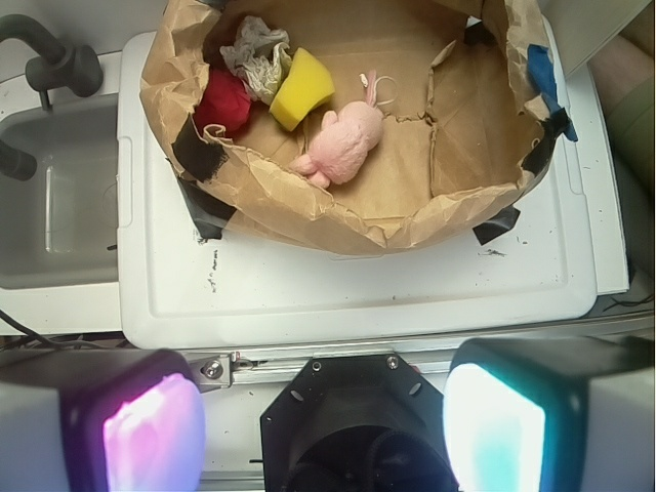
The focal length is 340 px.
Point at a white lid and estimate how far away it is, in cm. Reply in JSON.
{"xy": [359, 288], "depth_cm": 28.0}
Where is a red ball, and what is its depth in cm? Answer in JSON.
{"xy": [223, 103], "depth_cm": 25.1}
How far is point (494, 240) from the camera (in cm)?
28.0
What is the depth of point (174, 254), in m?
0.287
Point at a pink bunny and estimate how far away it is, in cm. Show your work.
Location: (347, 144)
Edge pixels: (324, 114), (372, 149)
Apparent size = sqrt((372 - 324)**2 + (149 - 114)**2) = 59 px
Real size ~ 4.4 cm
Distance = focal length * real size / apparent size = 340 * 4.4 / 59 = 25.4 cm
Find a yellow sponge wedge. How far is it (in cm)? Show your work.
Location: (299, 86)
Edge pixels: (272, 115), (323, 64)
Apparent size = sqrt((323 - 272)**2 + (115 - 64)**2) = 72 px
Real size ~ 5.7 cm
Distance = focal length * real size / apparent size = 340 * 5.7 / 72 = 26.9 cm
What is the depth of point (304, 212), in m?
0.162
